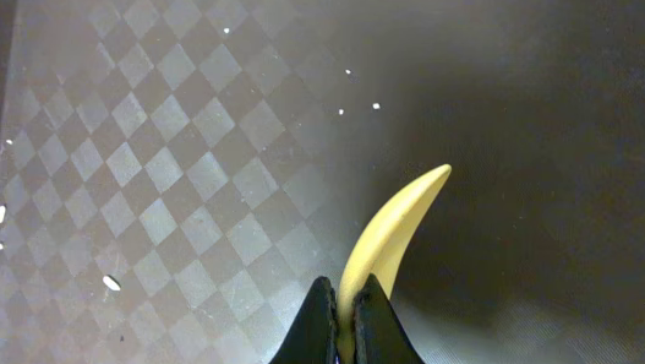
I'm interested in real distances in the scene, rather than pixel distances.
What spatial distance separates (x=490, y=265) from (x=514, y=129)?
36 millimetres

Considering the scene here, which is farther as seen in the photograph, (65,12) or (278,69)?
(65,12)

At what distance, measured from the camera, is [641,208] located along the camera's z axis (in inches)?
3.57

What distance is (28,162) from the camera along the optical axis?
0.159 meters

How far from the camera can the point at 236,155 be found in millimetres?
127

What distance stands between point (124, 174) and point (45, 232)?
4.4 cm

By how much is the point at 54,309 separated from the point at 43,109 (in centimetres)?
7.7

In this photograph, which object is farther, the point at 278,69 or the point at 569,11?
the point at 278,69

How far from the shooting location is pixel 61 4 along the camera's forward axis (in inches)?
6.06

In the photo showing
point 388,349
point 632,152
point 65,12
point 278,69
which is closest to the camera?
point 388,349

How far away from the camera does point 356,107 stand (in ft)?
0.374

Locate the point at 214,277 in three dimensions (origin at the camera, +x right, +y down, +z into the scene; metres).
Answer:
(-0.034, 0.031, 0.130)

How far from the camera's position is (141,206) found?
0.140m

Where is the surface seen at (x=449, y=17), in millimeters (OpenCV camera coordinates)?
(35, -45, 105)

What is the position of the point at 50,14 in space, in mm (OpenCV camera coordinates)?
(-107, -66, 156)

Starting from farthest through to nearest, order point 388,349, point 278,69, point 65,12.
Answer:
point 65,12, point 278,69, point 388,349

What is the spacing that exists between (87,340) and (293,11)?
13.6 centimetres

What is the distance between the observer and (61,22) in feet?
0.505

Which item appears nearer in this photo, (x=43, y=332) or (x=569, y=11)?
(x=569, y=11)

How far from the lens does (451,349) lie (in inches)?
4.17

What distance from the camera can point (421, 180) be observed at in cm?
10.7

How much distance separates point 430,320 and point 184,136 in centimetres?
9.6

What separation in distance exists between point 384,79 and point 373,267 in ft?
0.171
